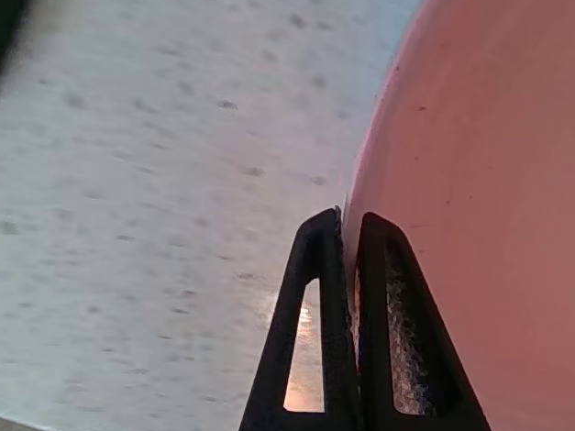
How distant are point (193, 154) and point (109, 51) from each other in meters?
0.032

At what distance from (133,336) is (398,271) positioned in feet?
0.358

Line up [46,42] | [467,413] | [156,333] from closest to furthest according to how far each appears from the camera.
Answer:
[467,413], [46,42], [156,333]

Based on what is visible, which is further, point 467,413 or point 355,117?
point 355,117

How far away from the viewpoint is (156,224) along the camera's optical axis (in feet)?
0.555

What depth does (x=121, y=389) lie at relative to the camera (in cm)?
19.9

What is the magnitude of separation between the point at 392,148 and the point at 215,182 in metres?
0.054

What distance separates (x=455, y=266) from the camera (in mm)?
156

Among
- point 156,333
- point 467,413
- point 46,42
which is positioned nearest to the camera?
point 467,413

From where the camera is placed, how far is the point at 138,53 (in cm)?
14.5

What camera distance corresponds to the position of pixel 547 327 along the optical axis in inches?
6.81

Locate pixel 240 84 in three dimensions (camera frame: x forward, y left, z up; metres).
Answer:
(0.152, 0.012, 0.032)

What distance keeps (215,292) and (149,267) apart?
21 mm

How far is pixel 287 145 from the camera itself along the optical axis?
161 mm

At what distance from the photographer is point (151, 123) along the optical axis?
0.154 m

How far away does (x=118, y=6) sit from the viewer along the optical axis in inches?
5.51

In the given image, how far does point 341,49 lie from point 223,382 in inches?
4.61

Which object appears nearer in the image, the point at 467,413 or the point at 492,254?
the point at 467,413

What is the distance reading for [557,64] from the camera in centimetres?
14.1

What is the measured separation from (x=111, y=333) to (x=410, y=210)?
0.103 meters

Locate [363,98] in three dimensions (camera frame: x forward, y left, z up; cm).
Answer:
(15.7, -2.0, 3.0)

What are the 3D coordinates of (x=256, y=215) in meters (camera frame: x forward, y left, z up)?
(0.171, 0.009, 0.000)
